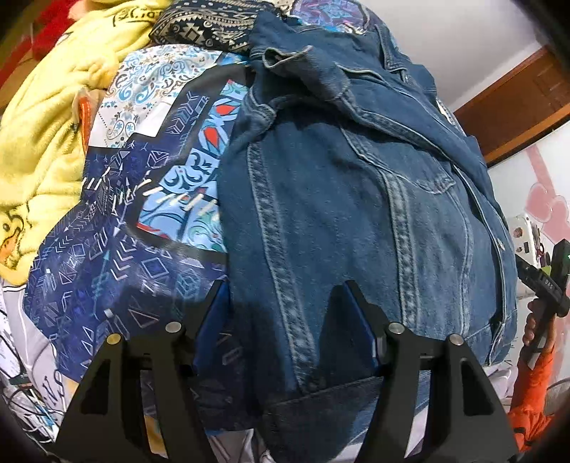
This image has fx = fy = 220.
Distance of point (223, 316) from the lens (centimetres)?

9.9

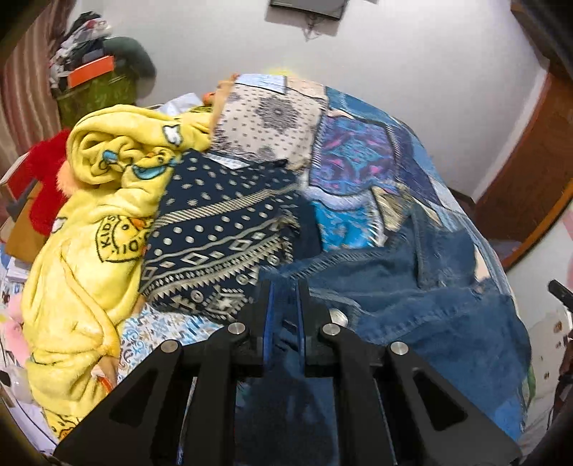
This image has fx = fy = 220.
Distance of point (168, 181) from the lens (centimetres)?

27.5

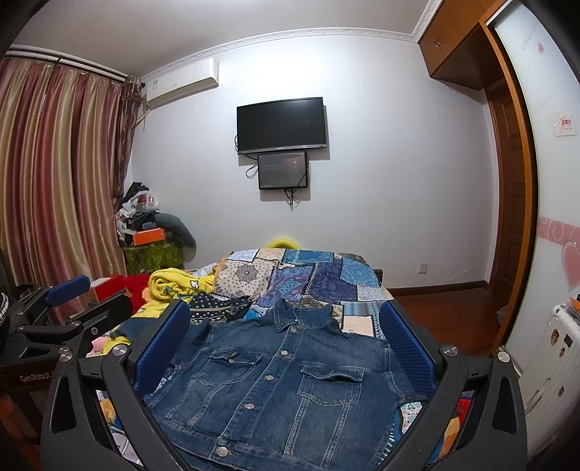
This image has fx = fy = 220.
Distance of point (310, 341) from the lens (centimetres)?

53.7

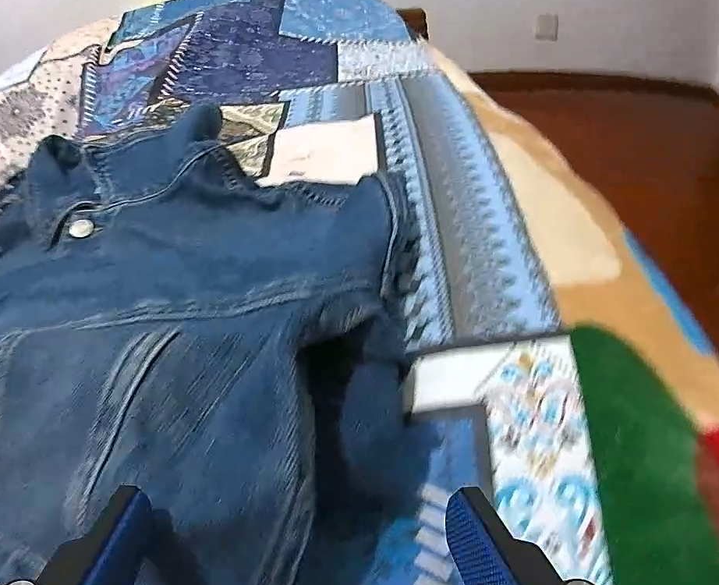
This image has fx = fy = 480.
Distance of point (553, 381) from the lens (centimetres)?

20.4

